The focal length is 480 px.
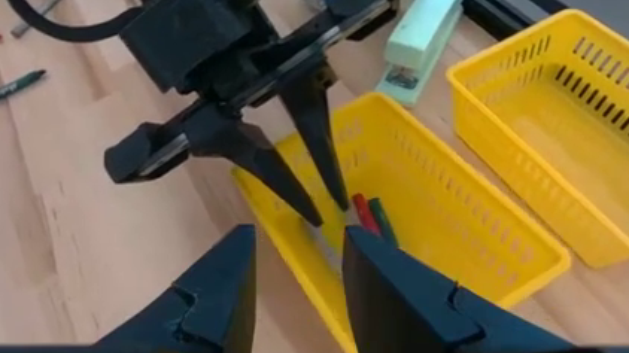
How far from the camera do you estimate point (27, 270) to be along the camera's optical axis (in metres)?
0.32

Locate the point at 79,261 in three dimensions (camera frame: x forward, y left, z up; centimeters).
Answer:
(31.9, 16.1, -5.9)

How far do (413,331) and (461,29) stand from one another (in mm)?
395

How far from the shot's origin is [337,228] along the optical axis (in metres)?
0.32

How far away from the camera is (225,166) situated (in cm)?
35.8

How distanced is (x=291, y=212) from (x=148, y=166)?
0.10 m

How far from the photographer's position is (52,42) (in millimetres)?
440

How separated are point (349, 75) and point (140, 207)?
0.20 meters

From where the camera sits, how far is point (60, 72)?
41.8cm

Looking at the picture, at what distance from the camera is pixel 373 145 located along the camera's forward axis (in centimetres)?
32.7

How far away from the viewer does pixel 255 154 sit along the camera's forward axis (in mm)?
253

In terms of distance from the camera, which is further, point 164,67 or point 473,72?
point 473,72

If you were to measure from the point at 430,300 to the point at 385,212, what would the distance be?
0.844ft

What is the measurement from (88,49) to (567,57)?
0.40 meters

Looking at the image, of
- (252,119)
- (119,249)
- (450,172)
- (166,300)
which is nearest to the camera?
(166,300)

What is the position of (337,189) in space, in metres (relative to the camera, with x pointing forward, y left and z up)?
(0.258, -0.011, -0.007)

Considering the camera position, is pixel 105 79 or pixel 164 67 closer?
pixel 164 67

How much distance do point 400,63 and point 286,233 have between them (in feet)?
0.49

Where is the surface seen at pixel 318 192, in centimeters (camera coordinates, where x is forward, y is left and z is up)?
(33.3, -0.2, -1.1)

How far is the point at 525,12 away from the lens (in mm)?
401

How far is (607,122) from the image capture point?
1.178 ft

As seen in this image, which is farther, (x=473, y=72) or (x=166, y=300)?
(x=473, y=72)

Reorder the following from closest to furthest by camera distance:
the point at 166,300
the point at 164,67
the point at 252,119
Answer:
the point at 166,300
the point at 164,67
the point at 252,119
